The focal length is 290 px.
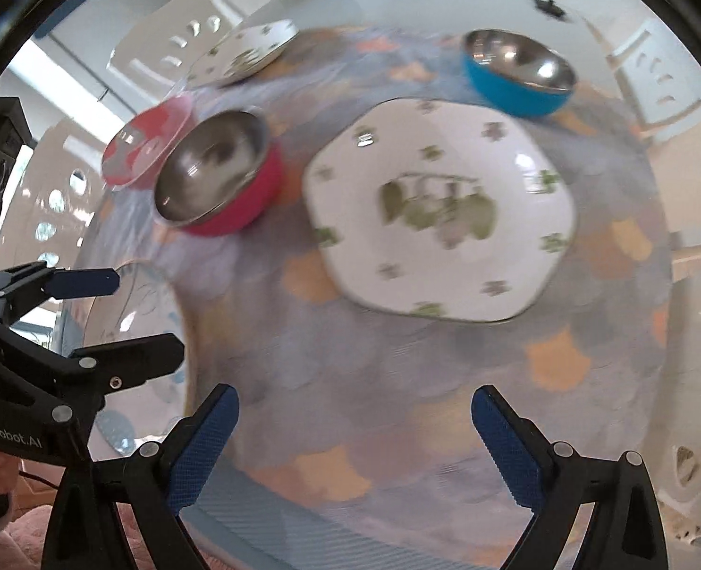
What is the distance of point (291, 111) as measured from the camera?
0.26 m

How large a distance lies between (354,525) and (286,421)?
9.3 centimetres

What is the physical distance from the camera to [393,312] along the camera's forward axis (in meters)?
0.19

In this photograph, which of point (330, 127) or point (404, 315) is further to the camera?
point (330, 127)

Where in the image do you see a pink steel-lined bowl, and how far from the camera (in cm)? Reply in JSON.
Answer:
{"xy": [222, 179], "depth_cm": 22.1}

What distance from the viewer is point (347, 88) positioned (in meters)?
0.26

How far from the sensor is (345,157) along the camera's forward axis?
23.0 cm

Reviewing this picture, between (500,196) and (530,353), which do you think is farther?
(500,196)

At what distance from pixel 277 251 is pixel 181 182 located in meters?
0.11

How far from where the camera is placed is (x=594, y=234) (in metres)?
0.17

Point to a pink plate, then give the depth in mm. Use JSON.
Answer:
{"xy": [146, 146], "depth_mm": 263}

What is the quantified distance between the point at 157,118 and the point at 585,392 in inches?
19.56

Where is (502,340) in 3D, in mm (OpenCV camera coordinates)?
(100, 35, 171)

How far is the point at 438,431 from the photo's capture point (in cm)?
16.3

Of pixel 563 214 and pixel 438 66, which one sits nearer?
pixel 563 214

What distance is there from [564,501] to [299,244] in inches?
8.38

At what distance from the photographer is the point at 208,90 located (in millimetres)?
322

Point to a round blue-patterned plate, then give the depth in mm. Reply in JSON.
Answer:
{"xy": [160, 297], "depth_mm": 195}

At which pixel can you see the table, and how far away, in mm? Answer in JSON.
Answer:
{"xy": [373, 363], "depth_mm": 183}

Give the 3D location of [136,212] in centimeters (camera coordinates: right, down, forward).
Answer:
(-25.7, -9.3, 27.5)

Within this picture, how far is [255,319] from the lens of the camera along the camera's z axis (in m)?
0.21
